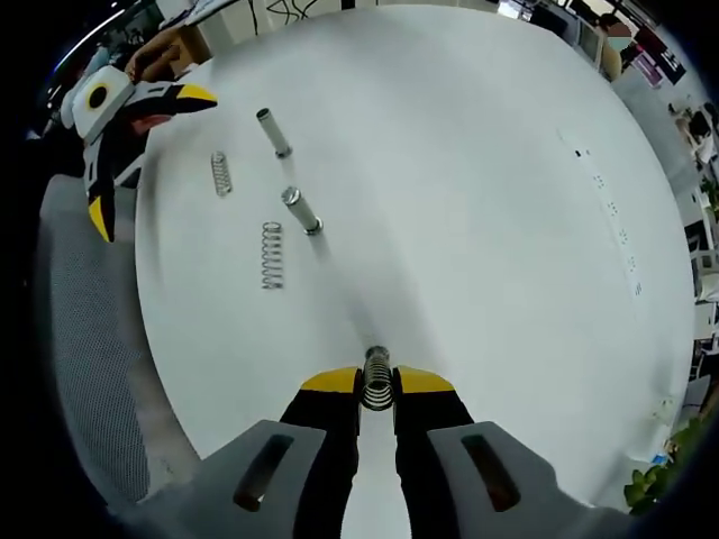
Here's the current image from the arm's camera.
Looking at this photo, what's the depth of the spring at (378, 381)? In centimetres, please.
About 10.6 centimetres

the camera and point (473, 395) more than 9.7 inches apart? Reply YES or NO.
NO

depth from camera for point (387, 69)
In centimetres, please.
About 22.3 centimetres

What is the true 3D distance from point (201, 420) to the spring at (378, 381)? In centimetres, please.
About 20.4 centimetres

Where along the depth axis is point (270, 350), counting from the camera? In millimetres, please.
About 168 millimetres

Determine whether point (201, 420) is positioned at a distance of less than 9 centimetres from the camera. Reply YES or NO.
NO

